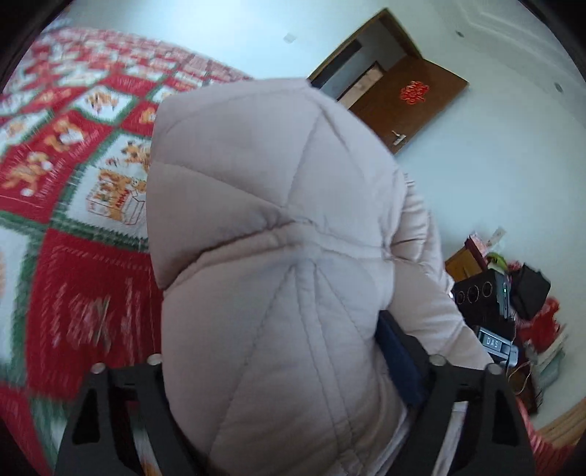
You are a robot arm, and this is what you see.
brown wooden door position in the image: (399, 102)
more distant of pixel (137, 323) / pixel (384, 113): pixel (384, 113)
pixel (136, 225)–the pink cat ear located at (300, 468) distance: not in frame
